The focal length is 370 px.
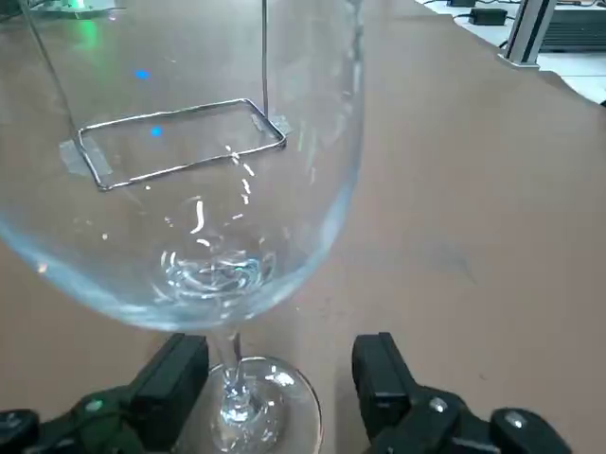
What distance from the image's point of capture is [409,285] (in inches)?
9.40

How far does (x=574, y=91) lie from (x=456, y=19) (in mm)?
607

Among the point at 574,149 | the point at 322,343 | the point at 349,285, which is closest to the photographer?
the point at 322,343

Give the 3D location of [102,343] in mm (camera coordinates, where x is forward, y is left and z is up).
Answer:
(202, 113, -63)

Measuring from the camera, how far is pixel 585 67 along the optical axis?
66.3 centimetres

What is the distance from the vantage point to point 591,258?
0.852 feet

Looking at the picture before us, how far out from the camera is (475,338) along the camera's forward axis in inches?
8.16

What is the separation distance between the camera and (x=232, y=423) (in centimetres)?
16.9

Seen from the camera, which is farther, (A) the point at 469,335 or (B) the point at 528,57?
(B) the point at 528,57

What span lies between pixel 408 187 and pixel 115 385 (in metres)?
0.267

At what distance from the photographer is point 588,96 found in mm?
543

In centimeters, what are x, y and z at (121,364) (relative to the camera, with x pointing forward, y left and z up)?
(19.2, 9.8, -7.1)

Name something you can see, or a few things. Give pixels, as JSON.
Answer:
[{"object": "wire goblet cup holder", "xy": [181, 143]}]

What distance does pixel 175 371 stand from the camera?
113 millimetres

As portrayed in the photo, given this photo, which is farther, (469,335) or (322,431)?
(469,335)

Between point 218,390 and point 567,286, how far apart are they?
228 millimetres

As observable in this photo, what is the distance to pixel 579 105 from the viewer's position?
1.612 feet

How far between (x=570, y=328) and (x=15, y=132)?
1.760ft
